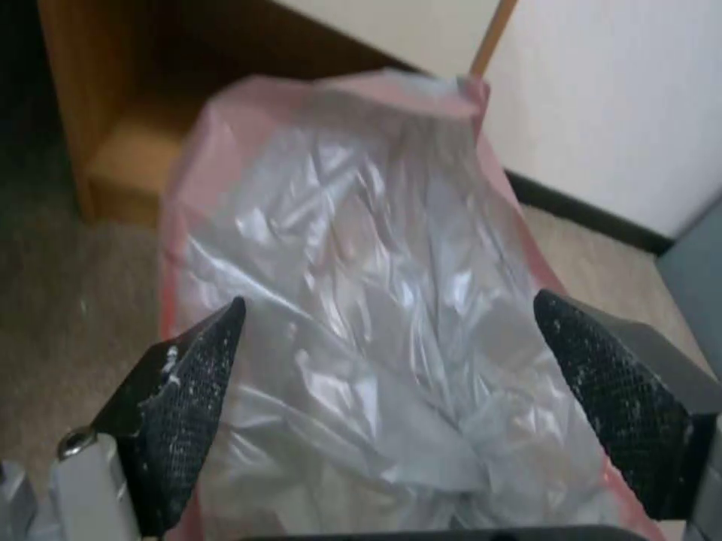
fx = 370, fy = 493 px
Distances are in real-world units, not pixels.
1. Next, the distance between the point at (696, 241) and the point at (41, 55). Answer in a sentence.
Between the point at (696, 241) and the point at (41, 55), the distance is 1159 mm.
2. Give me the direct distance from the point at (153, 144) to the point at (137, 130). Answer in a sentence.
The segment joining the point at (153, 144) and the point at (137, 130) has a length of 27 mm.
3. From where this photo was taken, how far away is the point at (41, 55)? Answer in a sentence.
The camera sees the point at (41, 55) at a depth of 528 mm.
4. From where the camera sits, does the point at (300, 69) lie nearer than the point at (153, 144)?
no
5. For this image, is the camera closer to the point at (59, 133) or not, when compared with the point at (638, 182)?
yes
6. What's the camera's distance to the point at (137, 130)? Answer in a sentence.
Seen from the camera, the point at (137, 130) lies at a depth of 487 mm.
